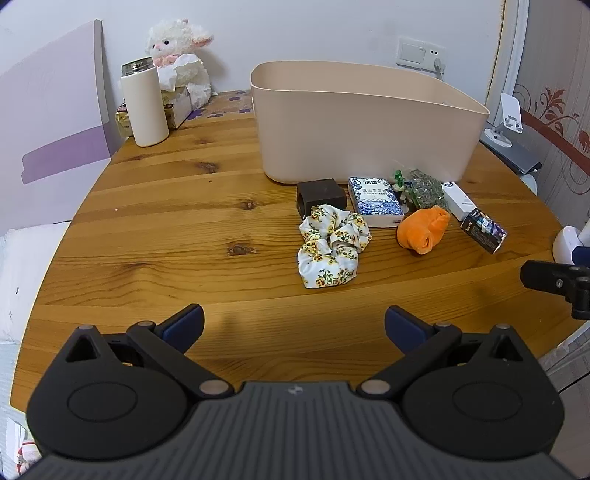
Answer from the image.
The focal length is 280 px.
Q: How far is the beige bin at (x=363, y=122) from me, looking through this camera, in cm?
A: approximately 25.0 centimetres
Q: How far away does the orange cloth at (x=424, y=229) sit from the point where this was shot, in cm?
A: approximately 24.0 centimetres
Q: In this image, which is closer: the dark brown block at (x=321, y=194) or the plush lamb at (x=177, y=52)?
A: the dark brown block
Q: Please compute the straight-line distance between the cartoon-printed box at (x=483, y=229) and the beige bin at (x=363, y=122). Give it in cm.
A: approximately 17.2 centimetres
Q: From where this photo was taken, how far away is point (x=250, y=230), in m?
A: approximately 0.270 metres
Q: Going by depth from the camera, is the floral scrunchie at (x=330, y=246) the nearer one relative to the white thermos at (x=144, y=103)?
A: yes
